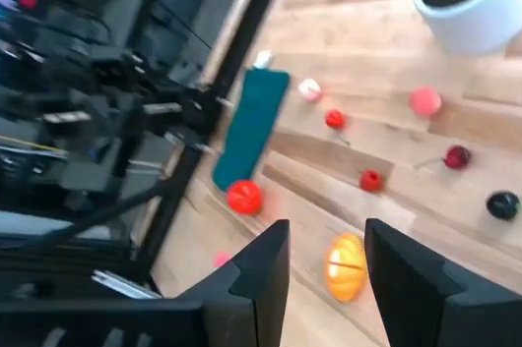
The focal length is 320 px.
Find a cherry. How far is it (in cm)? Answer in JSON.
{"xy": [370, 181], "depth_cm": 36.4}
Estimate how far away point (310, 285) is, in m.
0.40
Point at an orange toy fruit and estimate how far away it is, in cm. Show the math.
Position in the image: (345, 271)
Endpoints: (345, 234), (345, 301)
Span in the image = 301 - 234 = 67 px
Actual span ≈ 7.2 cm
Distance = focal length × actual span / span in the image = 320 × 7.2 / 67 = 34.4 cm
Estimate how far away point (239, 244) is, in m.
0.52
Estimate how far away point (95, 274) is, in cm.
62.5
